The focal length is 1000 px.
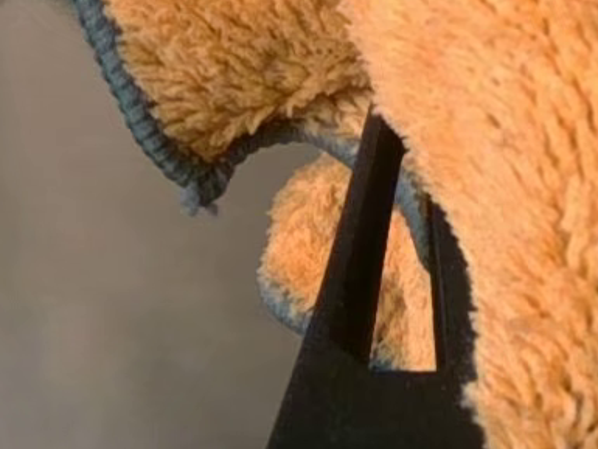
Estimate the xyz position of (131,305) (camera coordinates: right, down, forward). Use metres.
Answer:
(-0.070, 0.033, 0.450)

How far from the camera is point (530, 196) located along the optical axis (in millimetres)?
71

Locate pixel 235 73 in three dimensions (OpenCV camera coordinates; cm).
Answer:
(-0.7, -1.7, 11.1)

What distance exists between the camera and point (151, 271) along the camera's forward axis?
421 millimetres

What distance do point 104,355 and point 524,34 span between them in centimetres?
44.2

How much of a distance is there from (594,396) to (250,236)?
0.28m

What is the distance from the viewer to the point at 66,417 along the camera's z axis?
569 mm

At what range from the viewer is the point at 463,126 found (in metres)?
0.07

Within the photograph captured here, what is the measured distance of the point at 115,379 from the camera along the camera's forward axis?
0.50m

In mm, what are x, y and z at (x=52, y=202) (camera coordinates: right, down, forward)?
(-108, -11, 467)

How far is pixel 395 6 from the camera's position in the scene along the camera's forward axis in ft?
0.25

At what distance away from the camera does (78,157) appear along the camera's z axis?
1.399 feet

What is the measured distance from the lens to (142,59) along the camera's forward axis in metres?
0.11

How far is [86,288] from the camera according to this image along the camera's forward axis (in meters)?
0.48
